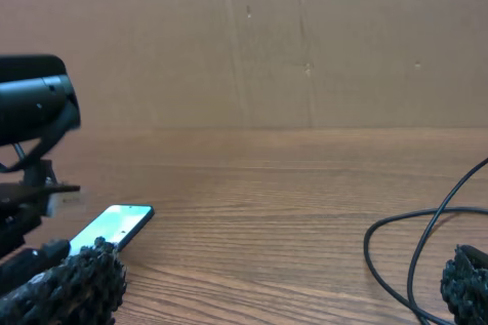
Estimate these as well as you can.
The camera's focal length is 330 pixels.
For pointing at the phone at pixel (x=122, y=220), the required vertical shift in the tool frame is down.
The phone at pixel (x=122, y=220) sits 411 mm from the gripper's fingertips.
